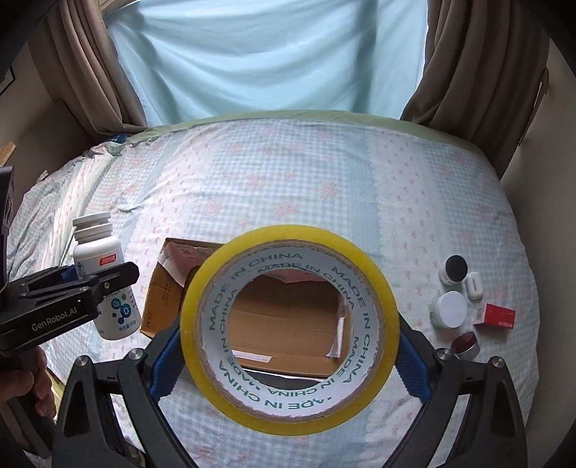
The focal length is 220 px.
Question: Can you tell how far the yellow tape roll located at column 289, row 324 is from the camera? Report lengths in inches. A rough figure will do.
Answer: Roughly 13 inches.

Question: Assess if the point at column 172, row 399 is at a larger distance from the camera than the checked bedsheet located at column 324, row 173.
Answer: No

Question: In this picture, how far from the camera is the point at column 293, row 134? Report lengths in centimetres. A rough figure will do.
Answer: Looks like 50 centimetres.

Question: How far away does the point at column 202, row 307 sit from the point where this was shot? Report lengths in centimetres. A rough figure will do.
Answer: Roughly 9 centimetres from the viewpoint.

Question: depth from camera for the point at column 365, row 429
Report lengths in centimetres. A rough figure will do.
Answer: Maybe 25 centimetres.

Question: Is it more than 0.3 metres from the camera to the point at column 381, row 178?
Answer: Yes

